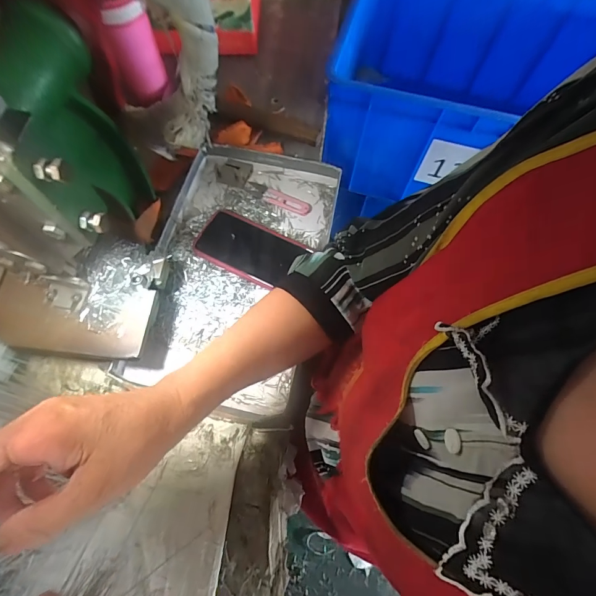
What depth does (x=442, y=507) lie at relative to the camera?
0.19 m

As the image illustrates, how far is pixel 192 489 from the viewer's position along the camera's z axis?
381 mm

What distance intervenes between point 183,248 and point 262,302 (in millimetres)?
228

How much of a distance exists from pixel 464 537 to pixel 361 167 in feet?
2.10

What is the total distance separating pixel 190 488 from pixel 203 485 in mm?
15

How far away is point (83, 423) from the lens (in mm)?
204

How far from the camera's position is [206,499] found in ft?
1.24

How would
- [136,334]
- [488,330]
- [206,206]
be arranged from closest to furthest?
[488,330] → [136,334] → [206,206]

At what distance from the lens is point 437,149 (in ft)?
2.02

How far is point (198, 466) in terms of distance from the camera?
0.39 meters

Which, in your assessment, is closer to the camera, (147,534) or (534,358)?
(534,358)

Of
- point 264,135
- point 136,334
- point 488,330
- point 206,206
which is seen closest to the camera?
point 488,330

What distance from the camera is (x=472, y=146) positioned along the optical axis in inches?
23.53

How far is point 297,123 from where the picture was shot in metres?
0.54

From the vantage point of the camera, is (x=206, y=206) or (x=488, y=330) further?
(x=206, y=206)

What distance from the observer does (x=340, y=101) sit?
57.3 cm

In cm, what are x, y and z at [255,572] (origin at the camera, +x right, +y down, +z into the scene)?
(-4.2, 27.0, 35.0)

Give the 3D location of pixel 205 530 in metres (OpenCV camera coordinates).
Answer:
(-0.095, 0.239, 0.366)

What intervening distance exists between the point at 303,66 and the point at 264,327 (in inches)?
22.91

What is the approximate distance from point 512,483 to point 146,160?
482 millimetres

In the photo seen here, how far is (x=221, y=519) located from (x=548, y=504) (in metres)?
0.32

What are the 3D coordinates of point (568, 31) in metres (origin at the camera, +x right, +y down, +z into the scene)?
(0.558, -0.550, 0.733)

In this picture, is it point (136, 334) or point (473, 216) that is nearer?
point (473, 216)
